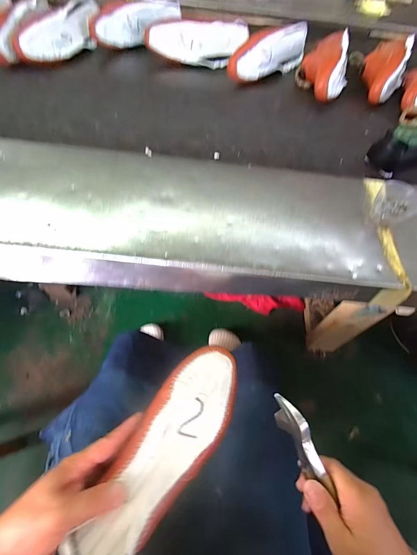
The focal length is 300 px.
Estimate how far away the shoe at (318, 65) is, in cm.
73.9
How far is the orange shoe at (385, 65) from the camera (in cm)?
75.0
